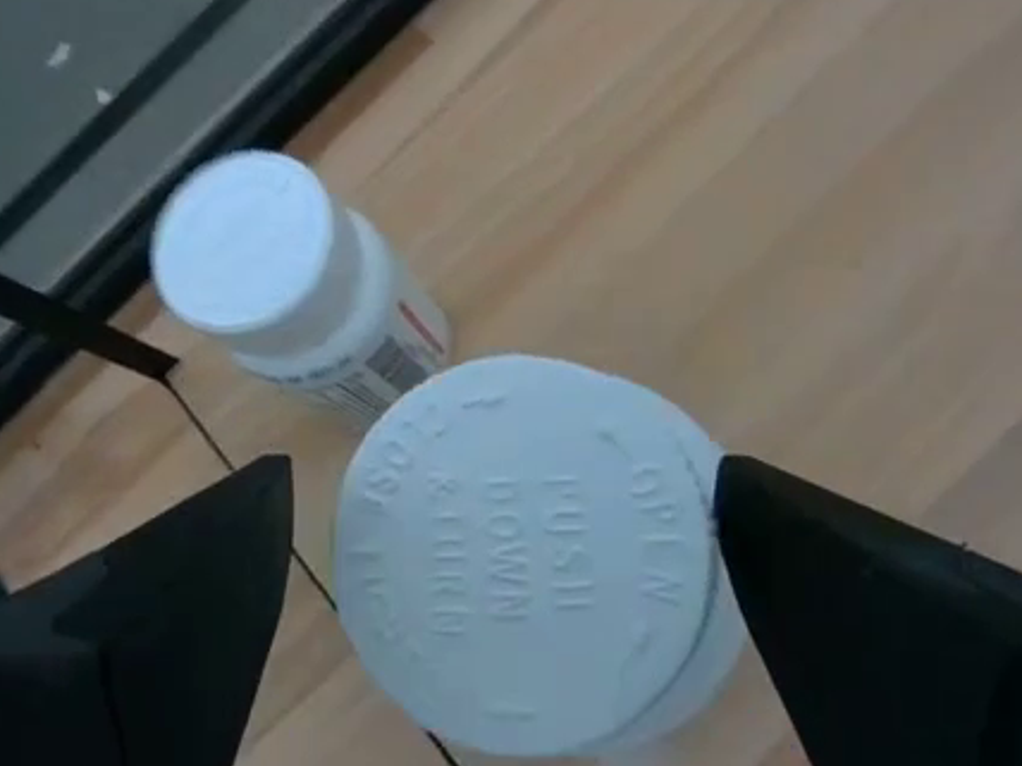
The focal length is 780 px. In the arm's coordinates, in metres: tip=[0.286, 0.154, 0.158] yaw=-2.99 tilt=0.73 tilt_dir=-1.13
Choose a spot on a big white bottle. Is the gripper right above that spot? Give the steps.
Big white bottle: at (528, 559)
Going straight down, the gripper lands at: (519, 497)
Gap right in the image ~ 0.003 m
Gap up in the image ~ -0.010 m
Image right, in the arm's axes = (cos(yaw), sin(yaw)) = (cos(-2.99), sin(-2.99)) = (-0.989, -0.151)
Image up, in the arm's axes = (-sin(yaw), cos(yaw)) = (0.151, -0.989)
Move = gap right * image right + gap up * image up = 0.003 * (-0.989, -0.151) + (-0.010) * (0.151, -0.989) = (-0.004, 0.009) m
Target = tip + move = (0.286, 0.154) + (-0.004, 0.009) = (0.282, 0.163) m
Length of the move = sqrt((-0.004)**2 + 0.009**2) = 0.010 m
Lined up (within 0.02 m)? 0.010 < 0.02, so yes
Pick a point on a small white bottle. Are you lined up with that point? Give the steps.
Small white bottle: at (275, 273)
Going straight down, the gripper lands at: (519, 497)
Gap right in the image ~ -0.055 m
Gap up in the image ~ 0.055 m
Image right, in the arm's axes = (cos(yaw), sin(yaw)) = (cos(-2.99), sin(-2.99)) = (-0.989, -0.151)
Image up, in the arm's axes = (-sin(yaw), cos(yaw)) = (0.151, -0.989)
Move = gap right * image right + gap up * image up = -0.055 * (-0.989, -0.151) + 0.055 * (0.151, -0.989) = (0.063, -0.046) m
Target = tip + move = (0.286, 0.154) + (0.063, -0.046) = (0.349, 0.108) m
Length of the move = sqrt(0.063**2 + (-0.046)**2) = 0.078 m
Lined up (within 0.02 m)? 0.078 >= 0.02, so no
